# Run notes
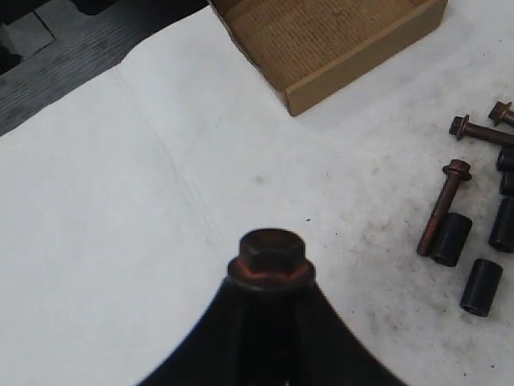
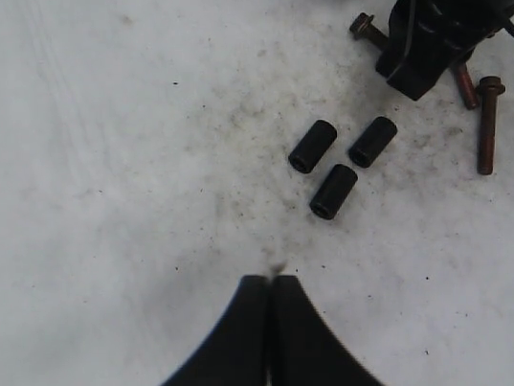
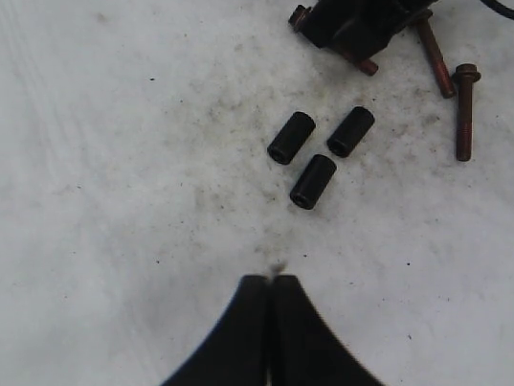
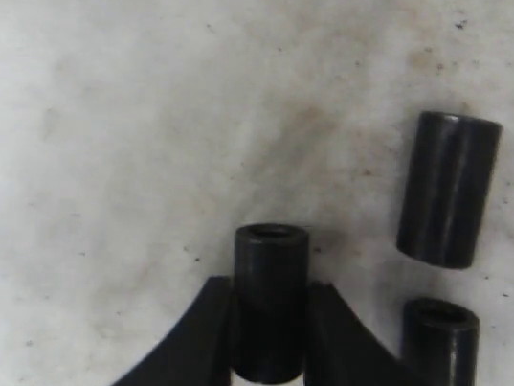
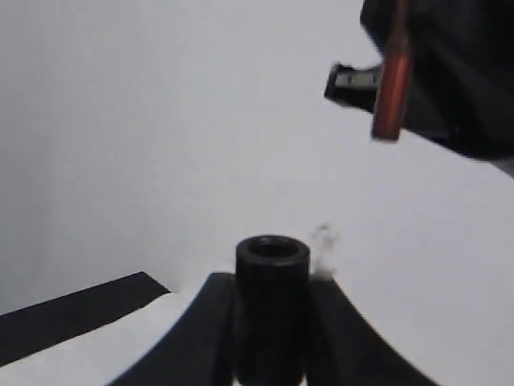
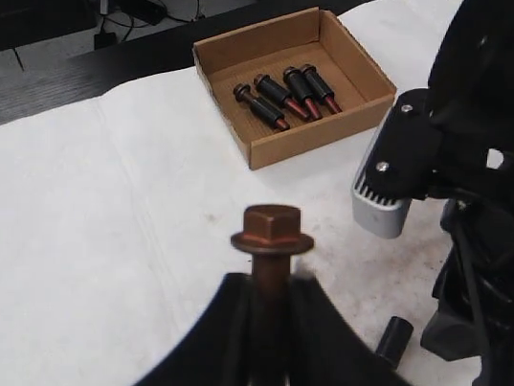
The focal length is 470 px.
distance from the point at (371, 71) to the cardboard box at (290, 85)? 8 cm.
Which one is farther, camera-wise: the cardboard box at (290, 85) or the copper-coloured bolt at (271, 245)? The cardboard box.
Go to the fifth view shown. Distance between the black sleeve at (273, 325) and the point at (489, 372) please 58 cm.
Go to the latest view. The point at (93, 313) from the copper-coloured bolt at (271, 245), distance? 30 cm.
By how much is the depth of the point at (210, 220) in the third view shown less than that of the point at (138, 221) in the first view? 10 cm.
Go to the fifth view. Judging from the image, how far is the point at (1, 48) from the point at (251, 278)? 94 cm.
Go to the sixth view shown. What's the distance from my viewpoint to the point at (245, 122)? 48 cm.
